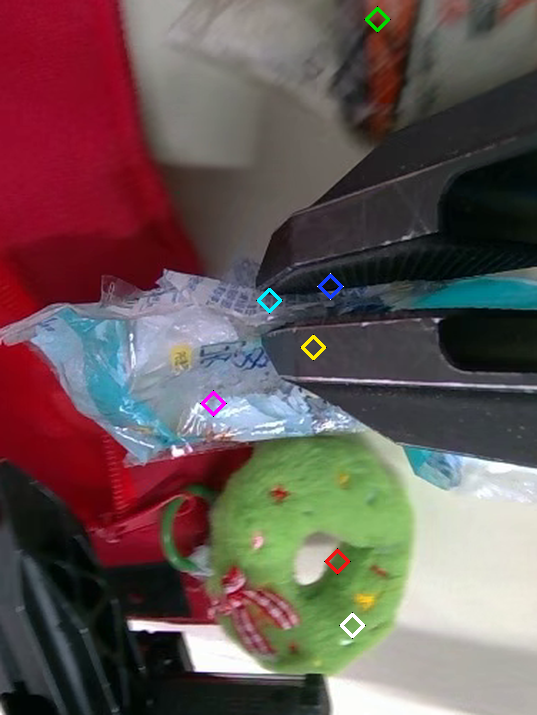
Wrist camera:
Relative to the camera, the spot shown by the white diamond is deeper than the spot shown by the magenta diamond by 3.6 cm.
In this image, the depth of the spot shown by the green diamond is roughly 8.0 cm.
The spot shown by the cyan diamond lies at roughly 9.5 cm from the camera.
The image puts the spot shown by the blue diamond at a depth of 8.7 cm.
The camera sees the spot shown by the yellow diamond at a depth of 7.5 cm.
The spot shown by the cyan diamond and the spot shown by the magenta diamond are 3.1 cm apart.
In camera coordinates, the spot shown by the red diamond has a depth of 16.1 cm.
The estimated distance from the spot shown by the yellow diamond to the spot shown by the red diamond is 10.6 cm.
